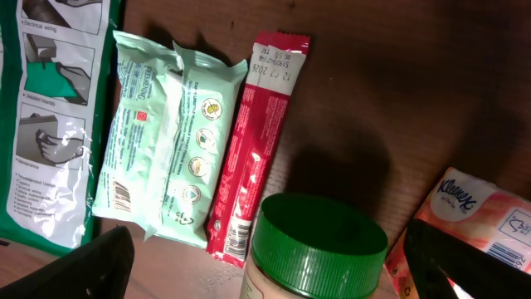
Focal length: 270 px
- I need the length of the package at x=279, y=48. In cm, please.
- About 15.3 cm.
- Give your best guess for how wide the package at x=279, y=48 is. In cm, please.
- About 2.7 cm.
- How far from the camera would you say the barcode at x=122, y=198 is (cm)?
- About 17.5 cm.
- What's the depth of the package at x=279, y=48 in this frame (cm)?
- About 15.7 cm.
